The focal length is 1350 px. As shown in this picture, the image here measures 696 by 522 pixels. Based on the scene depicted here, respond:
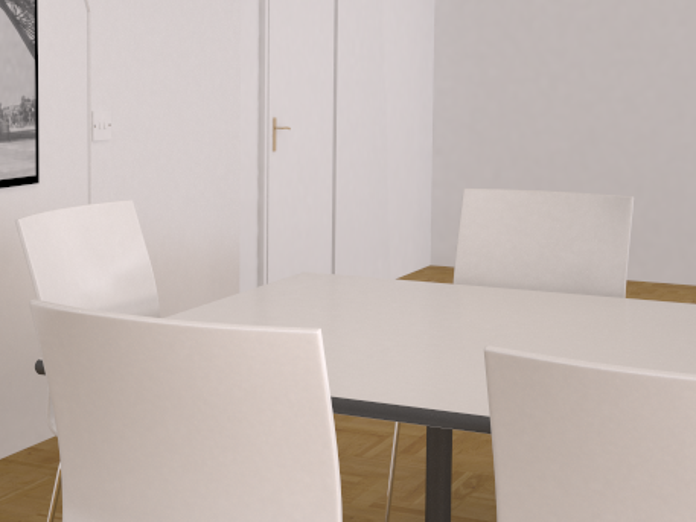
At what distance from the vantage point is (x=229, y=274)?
5.72 m

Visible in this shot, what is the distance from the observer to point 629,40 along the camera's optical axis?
795 cm

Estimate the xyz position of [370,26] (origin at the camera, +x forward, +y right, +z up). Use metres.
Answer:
(7.43, 0.13, 1.30)

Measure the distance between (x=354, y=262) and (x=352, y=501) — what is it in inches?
137

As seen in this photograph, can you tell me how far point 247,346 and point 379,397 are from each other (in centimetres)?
50

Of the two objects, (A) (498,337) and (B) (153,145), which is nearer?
(A) (498,337)

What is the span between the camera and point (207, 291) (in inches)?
219

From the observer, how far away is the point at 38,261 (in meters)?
2.97

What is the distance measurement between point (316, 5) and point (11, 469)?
10.7 ft

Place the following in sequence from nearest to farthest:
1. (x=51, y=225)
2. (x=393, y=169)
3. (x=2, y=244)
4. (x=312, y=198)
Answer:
(x=51, y=225) < (x=2, y=244) < (x=312, y=198) < (x=393, y=169)

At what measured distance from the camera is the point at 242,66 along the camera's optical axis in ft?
19.9

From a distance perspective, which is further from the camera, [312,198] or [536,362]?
[312,198]

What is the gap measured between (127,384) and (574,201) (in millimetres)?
2067

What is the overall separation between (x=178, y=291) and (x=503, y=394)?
3.69 m

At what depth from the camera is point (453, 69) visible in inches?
330

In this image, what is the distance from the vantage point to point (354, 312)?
305 cm

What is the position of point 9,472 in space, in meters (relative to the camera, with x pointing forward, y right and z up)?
(4.20, -1.05, -0.66)

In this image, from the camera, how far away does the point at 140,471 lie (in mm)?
2017

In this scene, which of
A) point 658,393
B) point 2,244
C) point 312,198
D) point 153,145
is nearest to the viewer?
point 658,393

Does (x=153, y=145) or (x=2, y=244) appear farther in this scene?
(x=153, y=145)

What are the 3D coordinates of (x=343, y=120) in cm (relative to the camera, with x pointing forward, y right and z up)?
(716, -2, 75)

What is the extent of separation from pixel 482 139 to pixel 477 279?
15.3 ft

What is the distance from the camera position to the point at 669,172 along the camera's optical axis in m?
7.96
